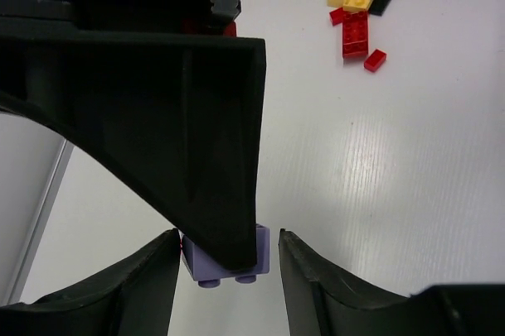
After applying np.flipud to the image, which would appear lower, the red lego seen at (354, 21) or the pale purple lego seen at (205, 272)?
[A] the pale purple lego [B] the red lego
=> B
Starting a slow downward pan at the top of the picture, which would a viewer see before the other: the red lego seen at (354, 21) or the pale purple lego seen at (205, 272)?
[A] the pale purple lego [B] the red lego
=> B
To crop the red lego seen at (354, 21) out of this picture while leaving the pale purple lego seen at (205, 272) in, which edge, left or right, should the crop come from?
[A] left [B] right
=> B
